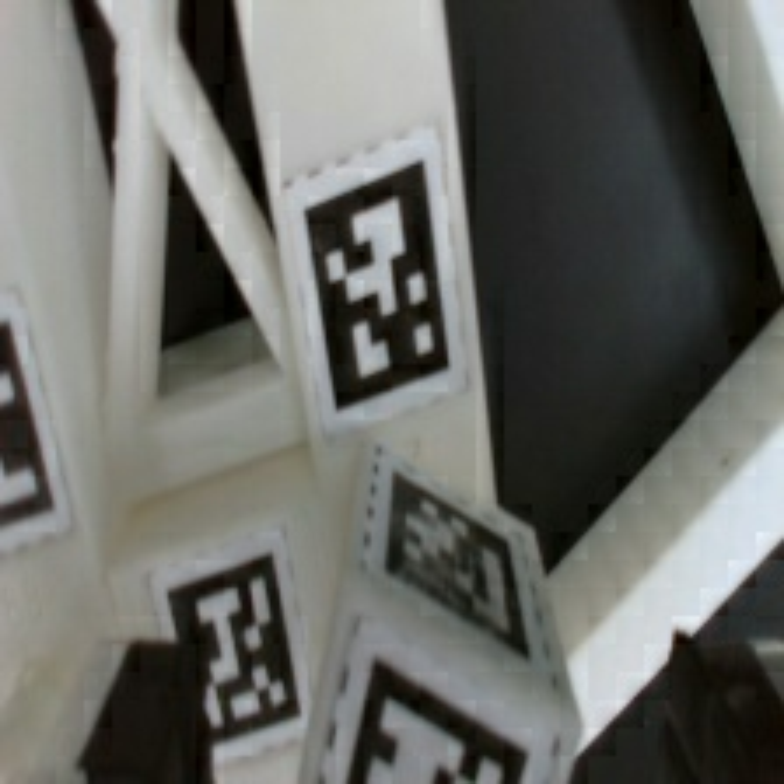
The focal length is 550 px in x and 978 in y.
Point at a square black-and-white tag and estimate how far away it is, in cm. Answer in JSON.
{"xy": [376, 288], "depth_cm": 9.0}
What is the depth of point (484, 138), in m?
0.180
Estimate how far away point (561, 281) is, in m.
0.189
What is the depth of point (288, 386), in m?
0.101
